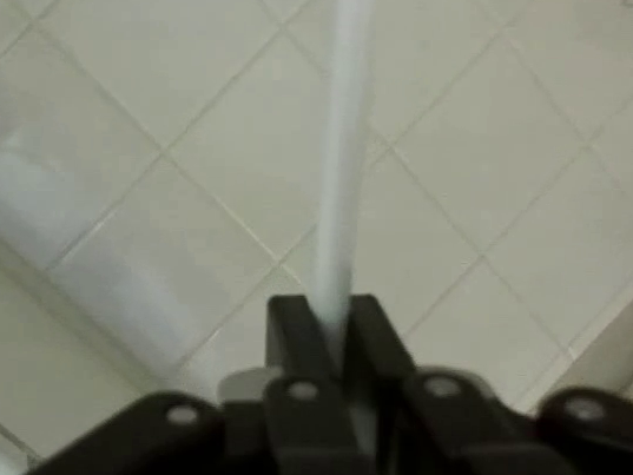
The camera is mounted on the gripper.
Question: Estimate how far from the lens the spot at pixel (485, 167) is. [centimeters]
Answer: roughly 65 centimeters

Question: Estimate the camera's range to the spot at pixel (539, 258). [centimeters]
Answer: roughly 68 centimeters

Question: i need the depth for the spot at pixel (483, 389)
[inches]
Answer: roughly 5 inches

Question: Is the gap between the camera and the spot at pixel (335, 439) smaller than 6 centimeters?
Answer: no

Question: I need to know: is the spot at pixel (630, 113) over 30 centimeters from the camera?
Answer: yes

